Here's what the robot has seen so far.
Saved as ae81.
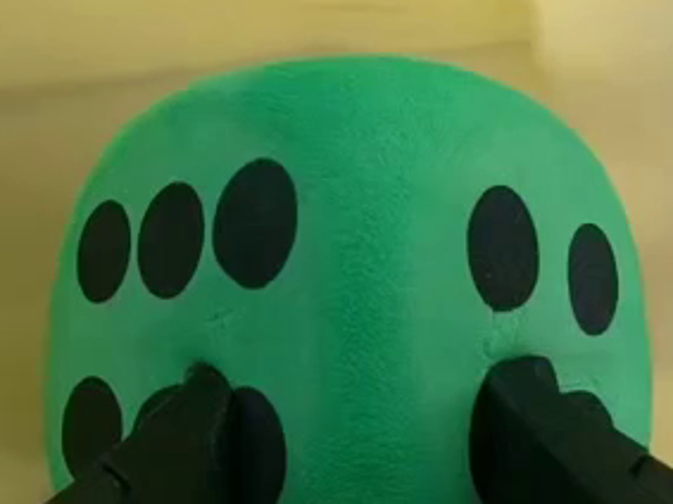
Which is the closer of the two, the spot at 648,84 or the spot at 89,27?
spot at 89,27
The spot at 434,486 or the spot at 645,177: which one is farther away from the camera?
spot at 645,177
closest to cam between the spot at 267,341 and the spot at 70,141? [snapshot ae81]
spot at 267,341
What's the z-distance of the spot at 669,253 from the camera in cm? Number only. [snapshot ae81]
27.3
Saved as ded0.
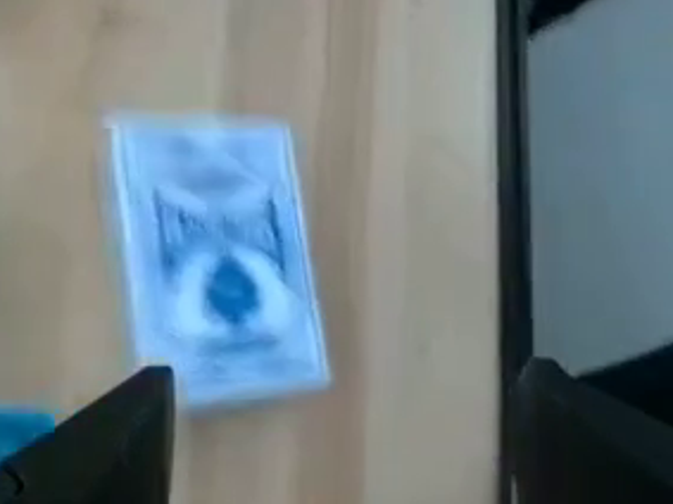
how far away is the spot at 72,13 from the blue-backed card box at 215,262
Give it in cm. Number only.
9.9
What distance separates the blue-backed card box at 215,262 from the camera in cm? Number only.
24.3
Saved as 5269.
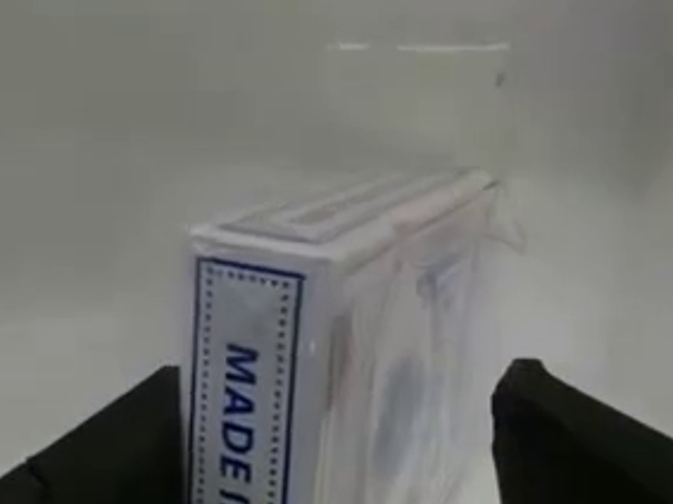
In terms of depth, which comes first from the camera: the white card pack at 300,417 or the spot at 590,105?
white card pack at 300,417
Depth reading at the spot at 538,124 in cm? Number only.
17.1
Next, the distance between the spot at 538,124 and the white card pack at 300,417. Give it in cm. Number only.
11.0
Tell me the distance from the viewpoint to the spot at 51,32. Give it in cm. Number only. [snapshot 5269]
14.1
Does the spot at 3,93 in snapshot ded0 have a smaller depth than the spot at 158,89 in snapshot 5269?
no
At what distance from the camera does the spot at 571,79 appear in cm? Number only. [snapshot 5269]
17.1
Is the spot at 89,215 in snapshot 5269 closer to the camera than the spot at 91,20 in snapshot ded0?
yes
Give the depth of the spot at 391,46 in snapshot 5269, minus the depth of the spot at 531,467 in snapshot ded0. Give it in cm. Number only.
6.3
